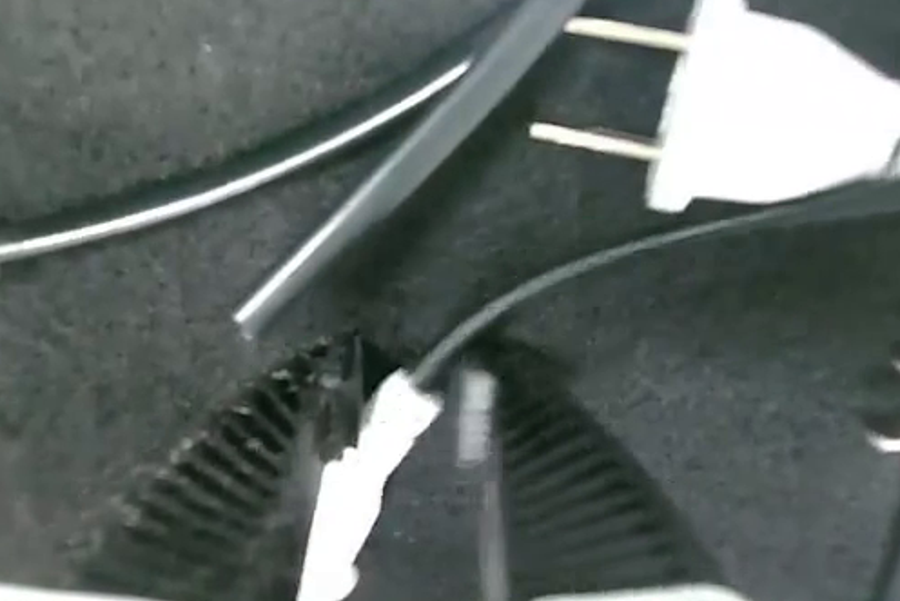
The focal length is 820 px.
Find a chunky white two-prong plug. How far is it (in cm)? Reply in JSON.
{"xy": [777, 104], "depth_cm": 9.3}
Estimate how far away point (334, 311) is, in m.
0.109
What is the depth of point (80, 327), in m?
0.110
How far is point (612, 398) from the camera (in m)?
0.116
